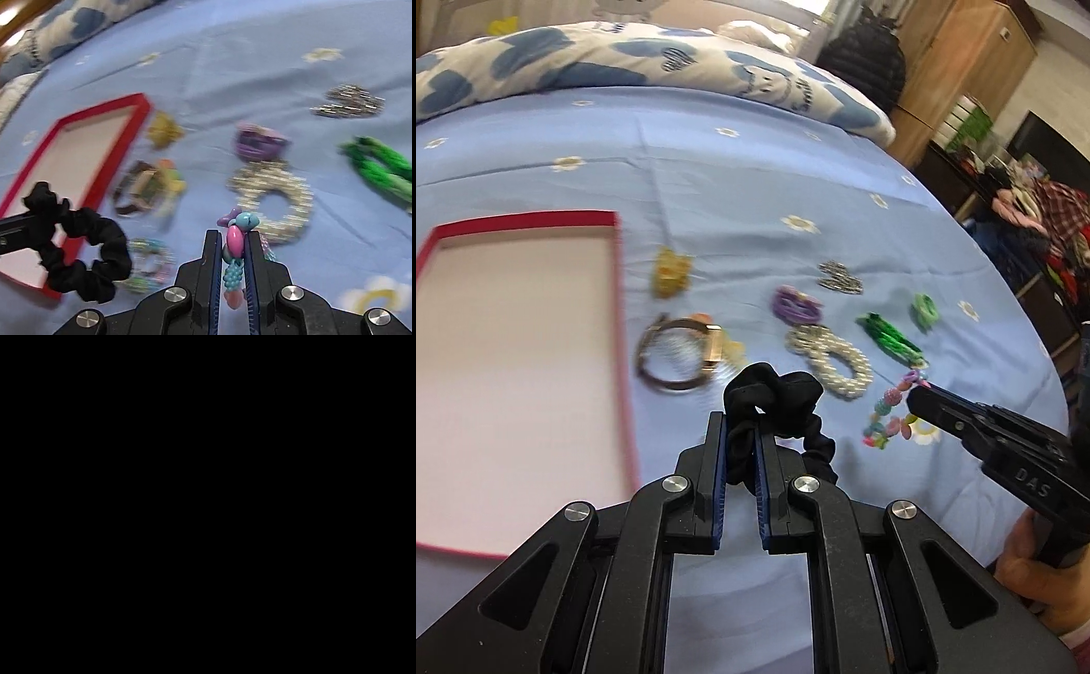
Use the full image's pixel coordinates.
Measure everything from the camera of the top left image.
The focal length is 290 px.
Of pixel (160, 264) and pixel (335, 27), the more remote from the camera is pixel (335, 27).
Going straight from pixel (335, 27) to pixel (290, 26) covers 0.07 m.
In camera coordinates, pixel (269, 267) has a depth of 0.10 m.
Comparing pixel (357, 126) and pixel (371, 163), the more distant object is pixel (357, 126).
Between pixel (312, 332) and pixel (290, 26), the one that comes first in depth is pixel (312, 332).
